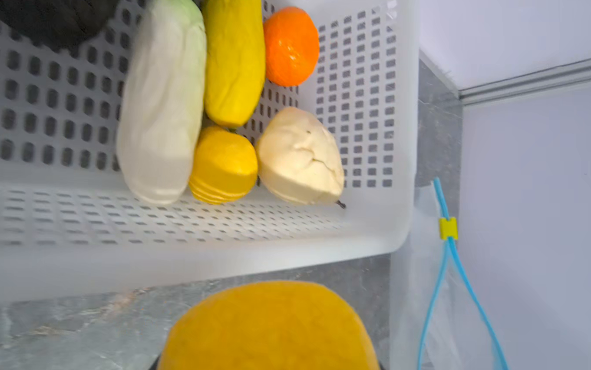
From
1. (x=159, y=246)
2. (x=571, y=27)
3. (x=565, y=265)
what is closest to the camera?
(x=159, y=246)

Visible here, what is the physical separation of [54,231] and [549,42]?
2.491 feet

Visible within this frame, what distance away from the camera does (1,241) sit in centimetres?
8.7

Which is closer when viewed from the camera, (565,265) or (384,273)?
(384,273)

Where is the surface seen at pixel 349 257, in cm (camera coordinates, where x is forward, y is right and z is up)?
(20.8, 3.6, -4.7)

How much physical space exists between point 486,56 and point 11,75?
732 millimetres

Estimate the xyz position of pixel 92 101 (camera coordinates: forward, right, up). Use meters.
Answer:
(0.180, -0.135, 0.052)

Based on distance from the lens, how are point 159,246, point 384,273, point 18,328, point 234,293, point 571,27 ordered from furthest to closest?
point 571,27 > point 384,273 > point 18,328 > point 159,246 > point 234,293

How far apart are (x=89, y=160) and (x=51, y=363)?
12.1 centimetres

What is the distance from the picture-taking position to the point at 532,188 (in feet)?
2.185

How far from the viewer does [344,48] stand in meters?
0.299

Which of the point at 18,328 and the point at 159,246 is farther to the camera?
the point at 18,328

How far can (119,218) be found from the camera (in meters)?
0.141

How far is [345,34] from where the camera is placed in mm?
298

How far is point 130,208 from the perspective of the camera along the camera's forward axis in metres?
0.161

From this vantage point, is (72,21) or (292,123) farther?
(292,123)

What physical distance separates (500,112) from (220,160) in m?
0.741

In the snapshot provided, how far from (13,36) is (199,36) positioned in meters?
0.105

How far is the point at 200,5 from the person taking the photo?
0.709 ft

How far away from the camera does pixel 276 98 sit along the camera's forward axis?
295 mm

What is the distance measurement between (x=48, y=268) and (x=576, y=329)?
0.811 metres

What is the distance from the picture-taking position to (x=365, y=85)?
29.0cm

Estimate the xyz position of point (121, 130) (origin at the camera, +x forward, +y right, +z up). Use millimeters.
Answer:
(161, -103, 30)
